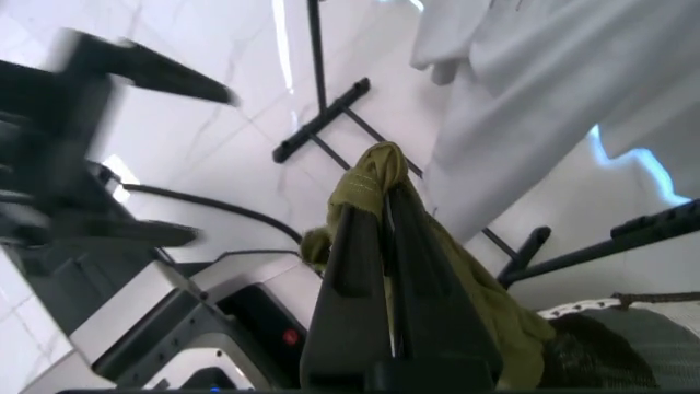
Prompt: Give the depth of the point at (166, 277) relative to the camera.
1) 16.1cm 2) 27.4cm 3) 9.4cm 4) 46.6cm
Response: 4) 46.6cm

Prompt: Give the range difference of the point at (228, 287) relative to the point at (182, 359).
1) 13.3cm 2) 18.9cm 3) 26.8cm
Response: 3) 26.8cm

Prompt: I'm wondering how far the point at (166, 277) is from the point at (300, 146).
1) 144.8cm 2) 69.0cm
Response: 2) 69.0cm

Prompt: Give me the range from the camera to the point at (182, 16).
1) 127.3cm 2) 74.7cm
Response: 1) 127.3cm

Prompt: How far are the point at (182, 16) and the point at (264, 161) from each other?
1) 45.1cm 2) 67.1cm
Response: 2) 67.1cm

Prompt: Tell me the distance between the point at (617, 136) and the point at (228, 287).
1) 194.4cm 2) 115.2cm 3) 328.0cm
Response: 2) 115.2cm

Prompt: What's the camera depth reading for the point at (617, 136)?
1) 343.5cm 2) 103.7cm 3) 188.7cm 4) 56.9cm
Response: 2) 103.7cm

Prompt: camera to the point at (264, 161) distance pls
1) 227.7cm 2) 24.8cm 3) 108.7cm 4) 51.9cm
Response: 3) 108.7cm

